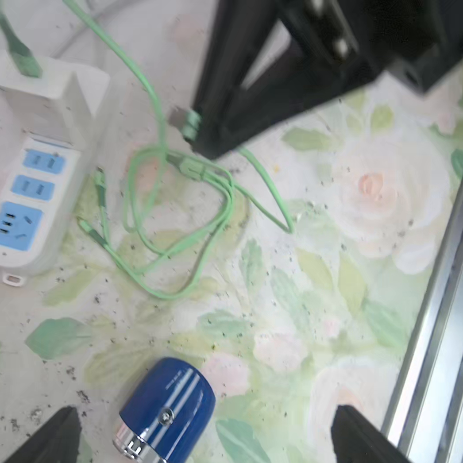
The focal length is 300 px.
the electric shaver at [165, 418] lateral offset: 0.03 meters left
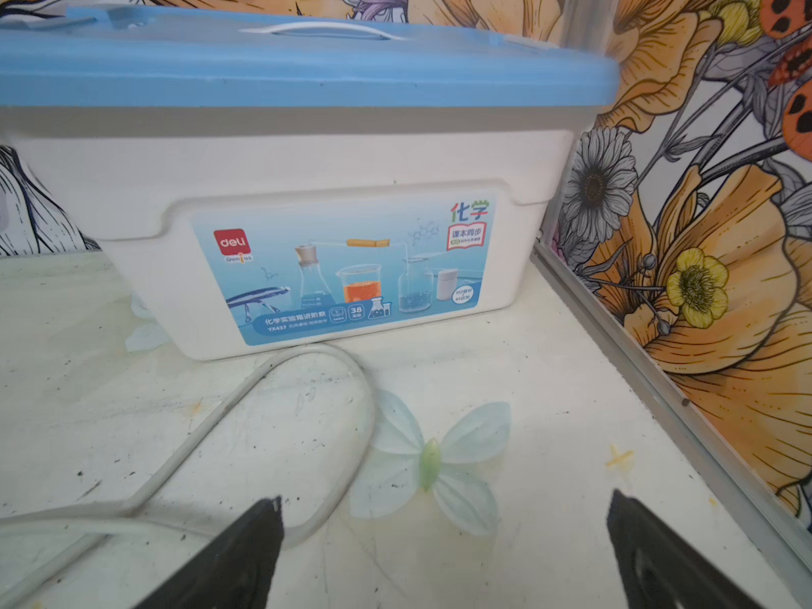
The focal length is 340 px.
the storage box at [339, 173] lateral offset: 0.06 meters left
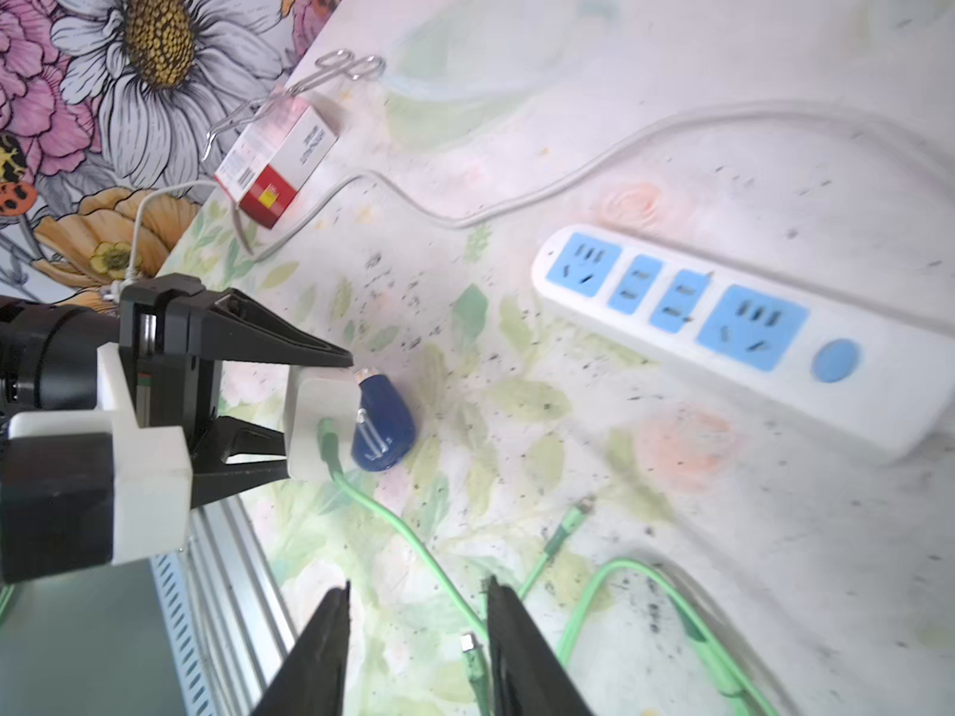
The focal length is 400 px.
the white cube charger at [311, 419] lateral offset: 0.06 meters left
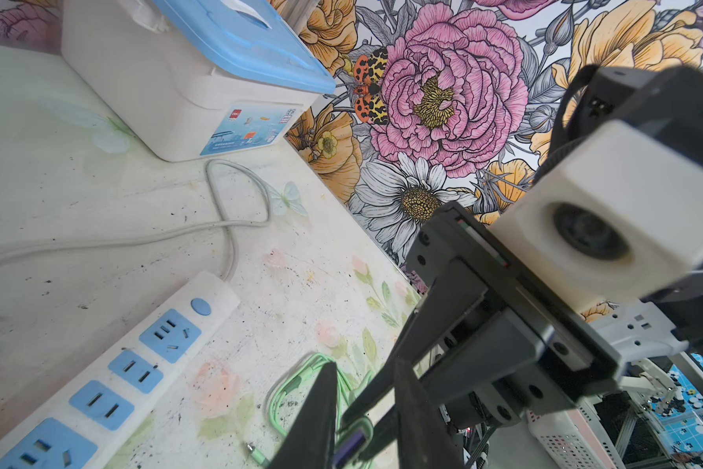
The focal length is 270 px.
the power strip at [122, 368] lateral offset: 0.19 meters left
